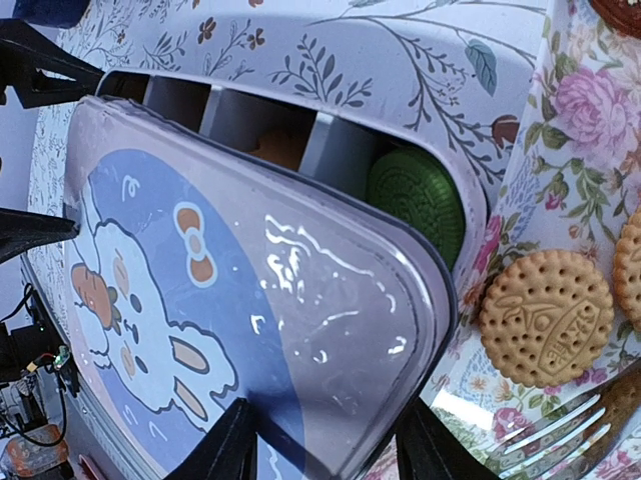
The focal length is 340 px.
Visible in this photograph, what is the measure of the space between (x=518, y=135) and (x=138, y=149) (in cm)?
11.9

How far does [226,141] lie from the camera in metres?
0.111

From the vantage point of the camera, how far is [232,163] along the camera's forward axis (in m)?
0.077

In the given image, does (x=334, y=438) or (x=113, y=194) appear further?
(x=113, y=194)

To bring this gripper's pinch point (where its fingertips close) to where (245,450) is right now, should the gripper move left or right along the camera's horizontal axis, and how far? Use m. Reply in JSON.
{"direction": "left", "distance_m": 0.022}

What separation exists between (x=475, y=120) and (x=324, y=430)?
4.37 inches

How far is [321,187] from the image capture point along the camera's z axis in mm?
72

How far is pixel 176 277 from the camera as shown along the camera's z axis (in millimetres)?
99

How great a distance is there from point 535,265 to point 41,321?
1.926ft

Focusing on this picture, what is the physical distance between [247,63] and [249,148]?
70 mm

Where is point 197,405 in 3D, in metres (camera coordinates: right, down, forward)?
(-0.045, 0.061, 0.109)

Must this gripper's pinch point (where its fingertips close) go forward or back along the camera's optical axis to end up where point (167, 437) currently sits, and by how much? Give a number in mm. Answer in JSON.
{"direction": "forward", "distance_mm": 37}

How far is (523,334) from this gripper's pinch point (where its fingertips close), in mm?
68

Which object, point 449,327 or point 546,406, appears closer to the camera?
point 449,327

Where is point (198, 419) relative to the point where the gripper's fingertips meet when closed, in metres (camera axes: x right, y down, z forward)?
(-0.048, 0.016, 0.017)

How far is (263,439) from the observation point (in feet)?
0.295

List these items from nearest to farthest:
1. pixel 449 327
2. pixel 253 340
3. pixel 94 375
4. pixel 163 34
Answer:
pixel 449 327, pixel 253 340, pixel 94 375, pixel 163 34

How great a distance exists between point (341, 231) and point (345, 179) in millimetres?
37

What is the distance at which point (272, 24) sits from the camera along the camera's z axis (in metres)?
0.148

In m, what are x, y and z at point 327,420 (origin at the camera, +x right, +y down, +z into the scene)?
(0.001, 0.044, 0.075)

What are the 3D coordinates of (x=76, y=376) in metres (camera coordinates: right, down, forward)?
(-0.335, 0.190, 0.357)

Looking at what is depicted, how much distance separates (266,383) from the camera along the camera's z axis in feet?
0.277

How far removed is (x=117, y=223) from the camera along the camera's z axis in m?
0.114

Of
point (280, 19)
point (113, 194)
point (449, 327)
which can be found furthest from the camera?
point (280, 19)

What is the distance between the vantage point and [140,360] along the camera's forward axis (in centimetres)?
12.7

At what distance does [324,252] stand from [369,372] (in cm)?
2.7

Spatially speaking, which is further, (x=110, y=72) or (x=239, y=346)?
(x=110, y=72)
